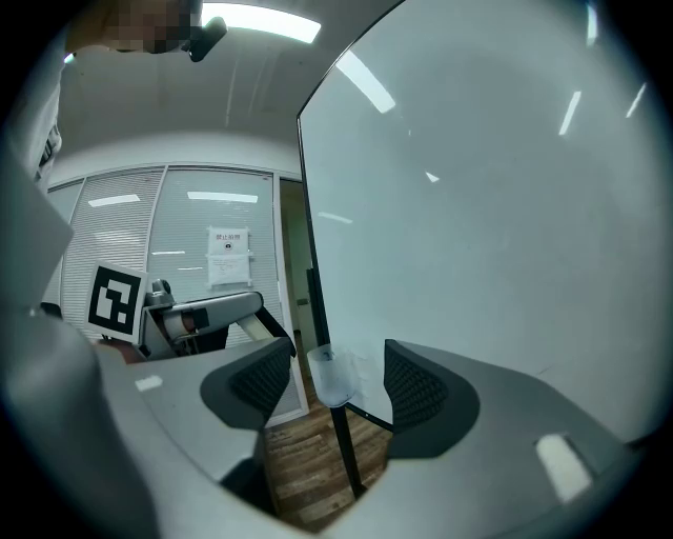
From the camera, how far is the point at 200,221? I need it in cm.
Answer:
102.8 centimeters
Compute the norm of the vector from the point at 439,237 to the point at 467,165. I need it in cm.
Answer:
8.5 centimeters
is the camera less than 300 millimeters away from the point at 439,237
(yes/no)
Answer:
Yes
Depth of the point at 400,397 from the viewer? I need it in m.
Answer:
0.068 meters
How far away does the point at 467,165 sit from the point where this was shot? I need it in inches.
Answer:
4.8 inches
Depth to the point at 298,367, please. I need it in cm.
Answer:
120.4 centimeters
